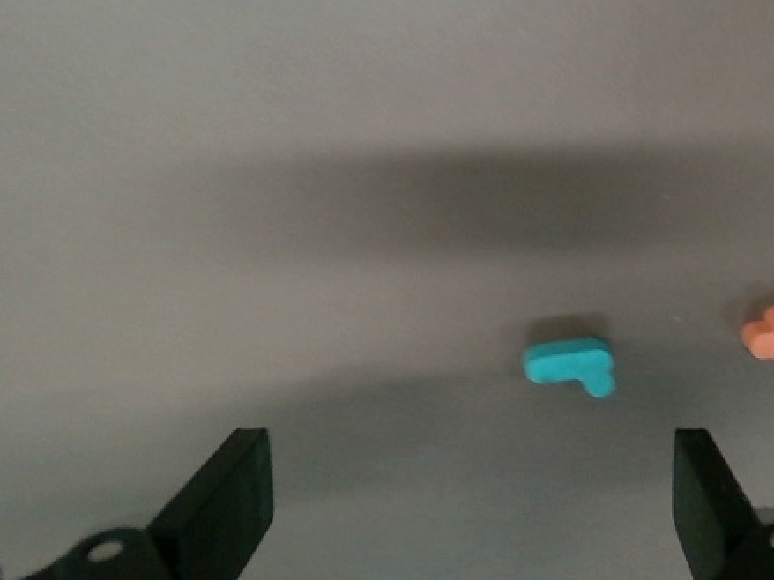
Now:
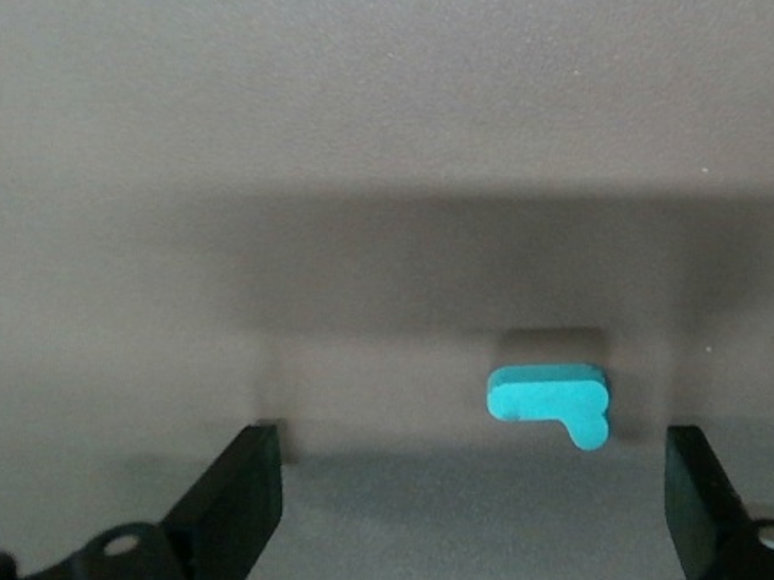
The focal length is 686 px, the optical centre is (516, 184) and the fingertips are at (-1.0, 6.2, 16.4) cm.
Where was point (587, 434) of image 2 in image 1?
[598, 386]
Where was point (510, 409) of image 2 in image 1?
[543, 375]
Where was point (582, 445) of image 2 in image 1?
[595, 393]
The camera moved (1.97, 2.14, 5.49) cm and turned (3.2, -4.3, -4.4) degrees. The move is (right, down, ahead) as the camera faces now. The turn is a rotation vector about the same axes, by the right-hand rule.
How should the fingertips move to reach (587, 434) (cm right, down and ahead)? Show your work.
In image 1: (598, 386)
Lens distortion: small
Corrected for the turn = (598, 386) rotated by (-3.2, 4.3, 4.4) degrees = (635, 439)
Disparity in x = 635 - 587 = 48 px
Pixels from centre = 635 - 516 = 119 px
Depth = (focal length * move right - pixels from centre * move ahead) / disparity = (686 * 1.97 - 119 * 5.49) / 48 = (1351.42 - 653.31) / 48 = 698.11 / 48 = 14.5 cm
Right of the camera = (x - centre x) * depth / focal length = (587 - 516) * 14.5 / 686 = 1.5 cm
Down from the camera = (y - centre y) * depth / focal length = (434 - 184) * 14.5 / 686 = 5.3 cm
From the fingertips = (right, down, depth) - fingertips = (1.5, 5.3, 14.5) - (-1.0, 6.2, 16.4) = (2.5, -0.9, -1.9) cm
If I closed now, would that point be between the fingertips? maybe
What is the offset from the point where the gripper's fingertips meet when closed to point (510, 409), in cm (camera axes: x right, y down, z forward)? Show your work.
In image 1: (543, 375)
Lens distortion: small
Corrected for the turn = (543, 375) rotated by (-3.2, 4.3, 4.4) degrees = (579, 422)
Disparity in x = 579 - 510 = 69 px
Pixels from centre = 579 - 516 = 63 px
Depth = (focal length * move right - pixels from centre * move ahead) / disparity = (686 * 1.97 - 63 * 5.49) / 69 = (1351.42 - 345.87) / 69 = 1005.55 / 69 = 14.6 cm
Right of the camera = (x - centre x) * depth / focal length = (510 - 516) * 14.6 / 686 = -0.1 cm
Down from the camera = (y - centre y) * depth / focal length = (409 - 184) * 14.6 / 686 = 4.8 cm
From the fingertips = (right, down, depth) - fingertips = (-0.1, 4.8, 14.6) - (-1.0, 6.2, 16.4) = (0.9, -1.4, -1.8) cm
If I closed now, would that point be between the fingertips? maybe
